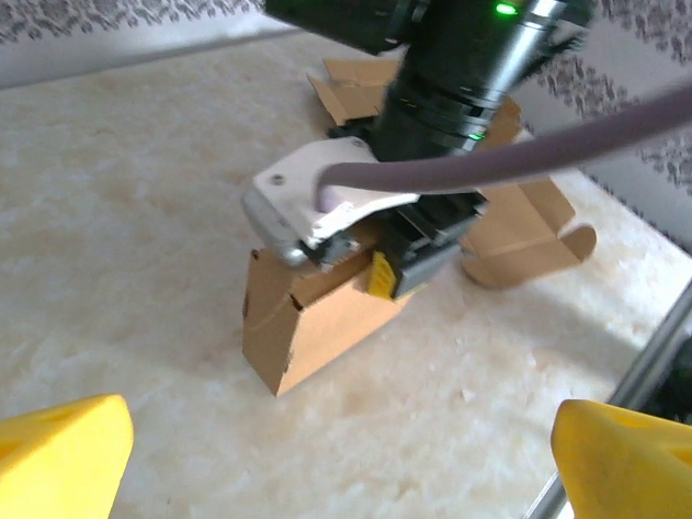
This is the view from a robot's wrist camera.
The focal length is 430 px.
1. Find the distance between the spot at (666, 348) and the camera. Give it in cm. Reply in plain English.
The camera is 51.8cm from the spot at (666, 348).
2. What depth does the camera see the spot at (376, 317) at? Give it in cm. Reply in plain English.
I'd say 38.7cm.
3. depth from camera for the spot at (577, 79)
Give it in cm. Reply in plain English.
The depth is 71.8cm.
